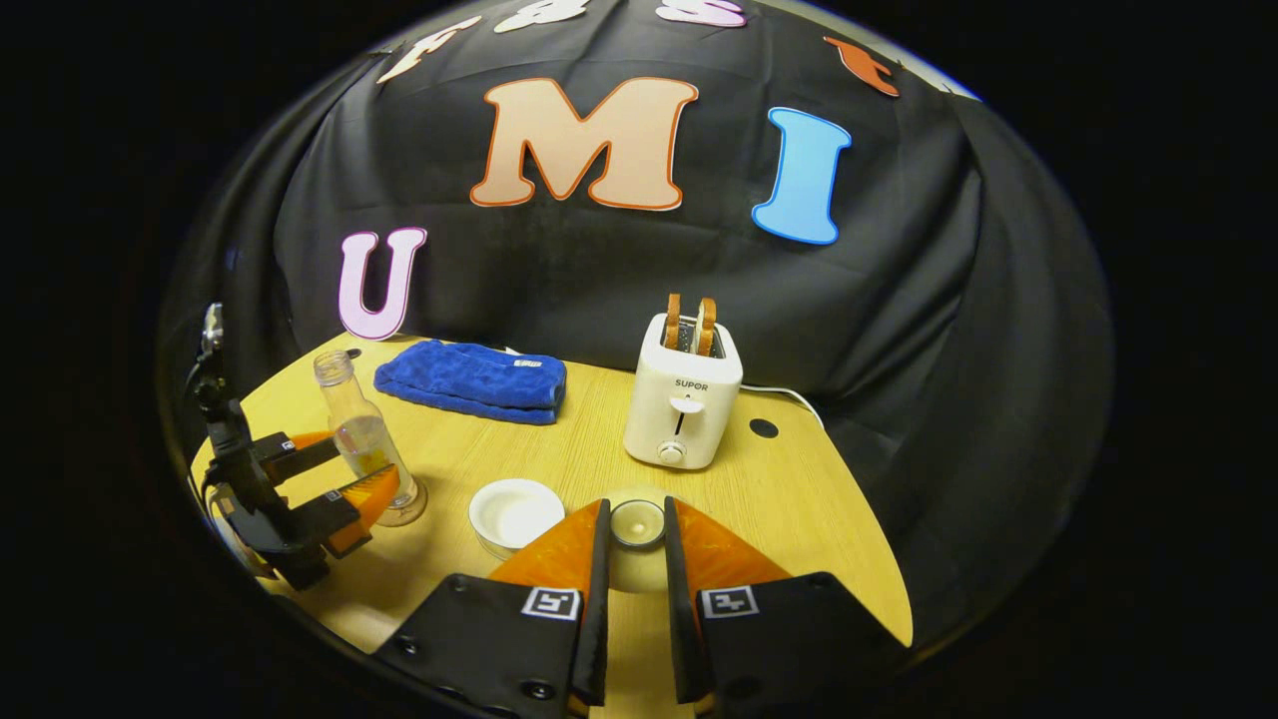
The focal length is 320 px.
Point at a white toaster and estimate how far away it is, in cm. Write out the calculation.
Location: (685, 382)
Edges: (635, 382), (732, 404)
Span in the image = √((732 − 635)² + (404 − 382)²) = 99 px
Physical span ≈ 11.5 cm
Distance = focal length × physical span / span in the image = 320 × 11.5 / 99 = 37.2 cm
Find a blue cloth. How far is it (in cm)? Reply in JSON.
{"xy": [463, 377], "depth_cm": 47.4}
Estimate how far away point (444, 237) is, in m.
0.508
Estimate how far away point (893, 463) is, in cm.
57.2
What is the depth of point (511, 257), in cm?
54.5
